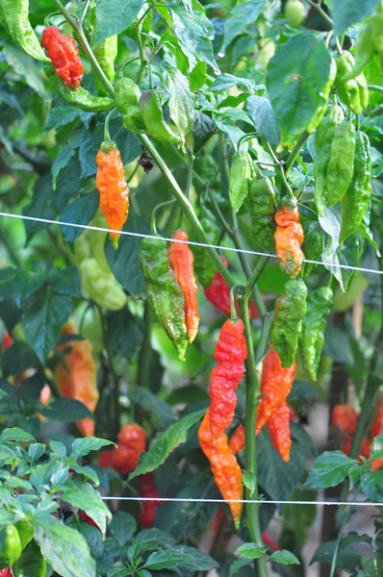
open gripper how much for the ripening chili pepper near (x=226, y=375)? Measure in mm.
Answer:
roughly 19 mm
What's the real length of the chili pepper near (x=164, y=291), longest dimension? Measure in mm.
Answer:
roughly 78 mm
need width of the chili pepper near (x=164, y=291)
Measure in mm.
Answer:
roughly 21 mm
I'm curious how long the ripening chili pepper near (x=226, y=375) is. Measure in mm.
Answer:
roughly 75 mm
